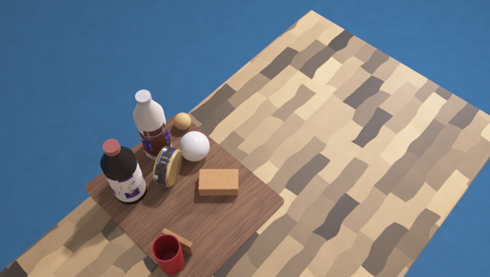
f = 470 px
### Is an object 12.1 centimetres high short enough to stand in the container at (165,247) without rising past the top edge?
nope

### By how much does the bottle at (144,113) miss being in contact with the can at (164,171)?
~0.9 centimetres

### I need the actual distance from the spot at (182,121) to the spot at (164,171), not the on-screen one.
~15.7 centimetres

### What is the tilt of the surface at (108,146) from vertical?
~90°

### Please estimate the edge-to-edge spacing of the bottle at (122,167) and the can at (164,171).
~2.1 centimetres

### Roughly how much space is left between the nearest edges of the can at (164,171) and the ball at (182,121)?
~7.3 centimetres

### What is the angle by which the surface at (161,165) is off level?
~26°

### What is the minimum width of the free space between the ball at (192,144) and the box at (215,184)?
~2.4 centimetres

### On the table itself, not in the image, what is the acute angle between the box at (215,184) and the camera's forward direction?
~90°

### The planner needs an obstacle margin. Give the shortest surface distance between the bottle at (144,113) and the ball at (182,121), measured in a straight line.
~3.1 centimetres

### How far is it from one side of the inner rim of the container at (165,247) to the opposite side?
~4.9 centimetres

